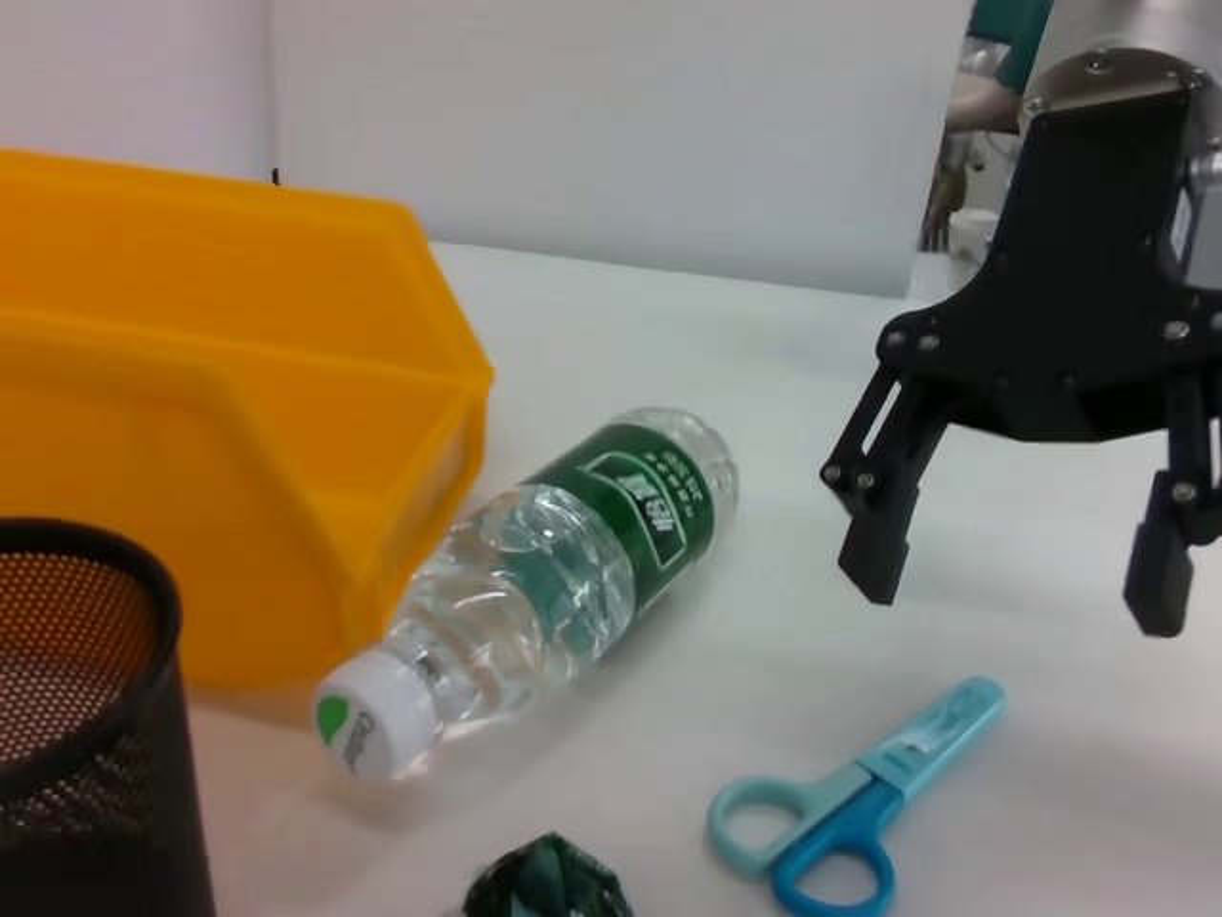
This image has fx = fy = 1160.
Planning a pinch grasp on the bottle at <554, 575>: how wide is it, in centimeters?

Probably around 6.1 cm.

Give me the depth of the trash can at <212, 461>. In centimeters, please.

Roughly 30.8 cm.

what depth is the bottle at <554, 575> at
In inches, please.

Roughly 13.6 in from the viewpoint.

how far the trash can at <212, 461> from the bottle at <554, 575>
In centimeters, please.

Looks like 10.2 cm.

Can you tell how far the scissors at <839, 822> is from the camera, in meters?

Close to 0.324 m.

